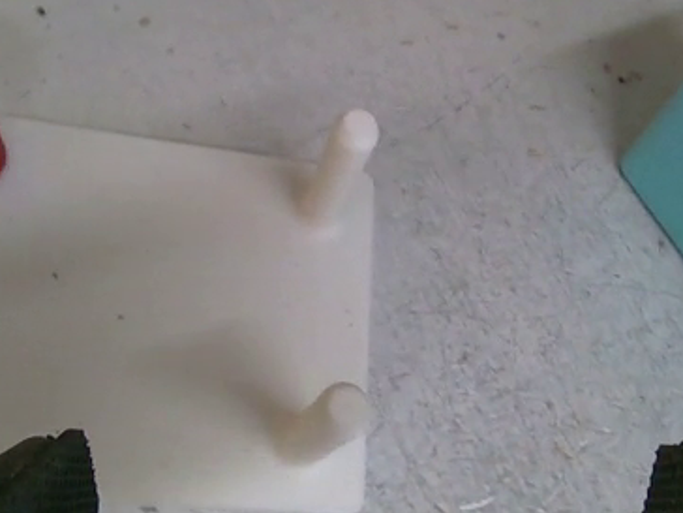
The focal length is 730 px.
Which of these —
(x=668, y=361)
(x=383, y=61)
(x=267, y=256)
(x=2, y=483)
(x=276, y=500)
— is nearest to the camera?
(x=2, y=483)

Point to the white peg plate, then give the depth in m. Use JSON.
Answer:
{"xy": [121, 310], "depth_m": 0.236}

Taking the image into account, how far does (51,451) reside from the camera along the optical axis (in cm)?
8.8

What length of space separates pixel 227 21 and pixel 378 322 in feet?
0.457

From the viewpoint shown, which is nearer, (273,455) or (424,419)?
(273,455)

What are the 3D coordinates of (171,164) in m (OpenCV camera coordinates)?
(-0.059, -0.032, 0.257)

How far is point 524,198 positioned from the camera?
0.299 metres

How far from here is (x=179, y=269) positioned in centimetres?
24.4

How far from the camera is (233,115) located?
0.931 ft

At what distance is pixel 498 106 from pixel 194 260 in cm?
15.1

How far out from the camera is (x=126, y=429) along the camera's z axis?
0.227 meters

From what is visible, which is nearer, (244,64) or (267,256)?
(267,256)

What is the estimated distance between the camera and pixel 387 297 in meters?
0.270

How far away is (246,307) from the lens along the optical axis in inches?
9.62

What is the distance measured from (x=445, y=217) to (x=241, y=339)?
97mm

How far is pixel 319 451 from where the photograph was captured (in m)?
0.206

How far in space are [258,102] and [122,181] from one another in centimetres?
6.6

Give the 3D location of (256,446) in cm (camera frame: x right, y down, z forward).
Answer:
(-2.6, 5.9, 23.2)
